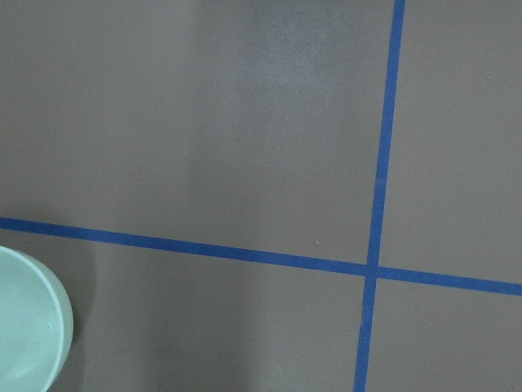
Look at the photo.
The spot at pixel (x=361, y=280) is 0.0 cm above the table.
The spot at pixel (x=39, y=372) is 1.9 cm above the table.
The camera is 33.7 cm above the table.
